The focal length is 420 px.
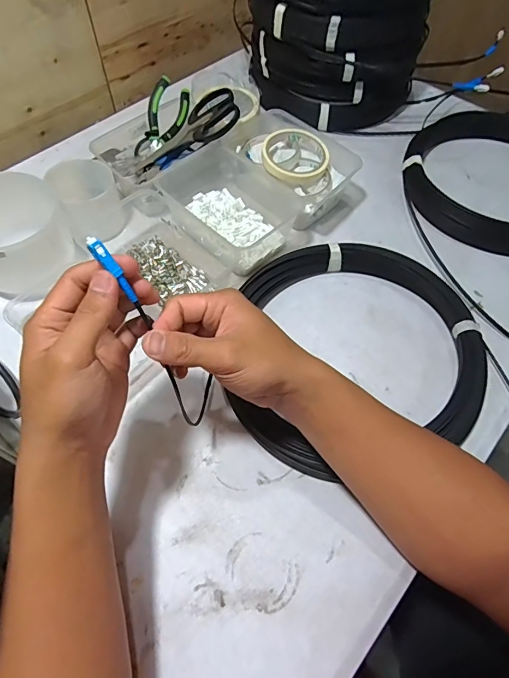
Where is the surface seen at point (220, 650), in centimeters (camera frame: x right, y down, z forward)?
(-2.8, 25.6, 34.2)

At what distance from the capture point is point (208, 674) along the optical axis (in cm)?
33.4

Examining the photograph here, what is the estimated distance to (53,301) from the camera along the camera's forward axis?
0.273 metres

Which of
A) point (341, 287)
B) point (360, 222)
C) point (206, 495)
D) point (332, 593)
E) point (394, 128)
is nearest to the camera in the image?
point (332, 593)

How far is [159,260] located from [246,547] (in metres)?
0.353

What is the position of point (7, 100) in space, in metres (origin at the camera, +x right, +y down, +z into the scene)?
(-0.411, -0.398, 0.697)

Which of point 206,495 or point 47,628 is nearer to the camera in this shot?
point 47,628

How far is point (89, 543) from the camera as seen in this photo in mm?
278

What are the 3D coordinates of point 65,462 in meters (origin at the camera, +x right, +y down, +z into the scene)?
(-0.120, 0.078, 0.265)

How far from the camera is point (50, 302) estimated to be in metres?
0.273

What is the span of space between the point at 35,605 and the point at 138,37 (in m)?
0.922

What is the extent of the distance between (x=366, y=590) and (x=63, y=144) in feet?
2.403

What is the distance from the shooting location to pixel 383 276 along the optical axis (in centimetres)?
54.0

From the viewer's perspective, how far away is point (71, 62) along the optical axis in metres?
0.737

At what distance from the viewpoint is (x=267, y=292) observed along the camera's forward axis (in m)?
0.538

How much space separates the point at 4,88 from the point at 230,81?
0.376 metres

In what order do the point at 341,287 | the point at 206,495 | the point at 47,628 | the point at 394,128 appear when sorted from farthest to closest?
the point at 394,128 > the point at 341,287 > the point at 206,495 > the point at 47,628

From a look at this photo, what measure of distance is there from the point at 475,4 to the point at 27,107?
3.746 feet

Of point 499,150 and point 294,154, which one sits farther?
point 499,150

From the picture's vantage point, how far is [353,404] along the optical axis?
32.8 cm

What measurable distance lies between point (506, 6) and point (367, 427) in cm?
127.6

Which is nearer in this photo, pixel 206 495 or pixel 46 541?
pixel 46 541

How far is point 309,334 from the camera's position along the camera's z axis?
1.664ft
